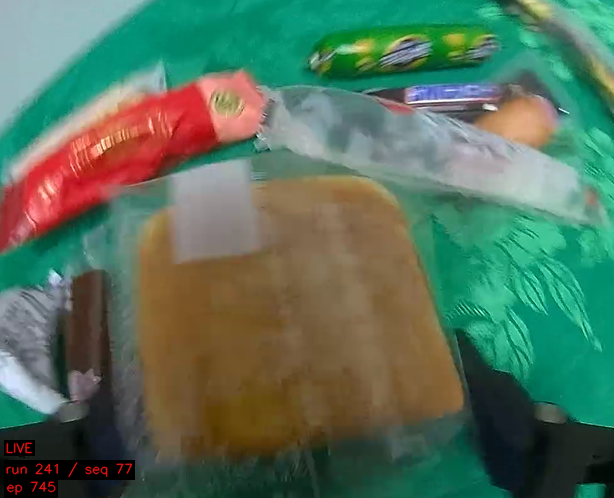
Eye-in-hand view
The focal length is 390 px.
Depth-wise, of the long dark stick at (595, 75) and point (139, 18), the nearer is the long dark stick at (595, 75).
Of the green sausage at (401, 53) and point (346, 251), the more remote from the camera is the green sausage at (401, 53).
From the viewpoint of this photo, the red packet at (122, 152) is 15.0 centimeters away.
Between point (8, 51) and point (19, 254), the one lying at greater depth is point (8, 51).
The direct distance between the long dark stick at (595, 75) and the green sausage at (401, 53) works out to 11.8 centimeters.
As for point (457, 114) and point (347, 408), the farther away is point (457, 114).
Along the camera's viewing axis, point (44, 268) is 14.7 centimeters out.
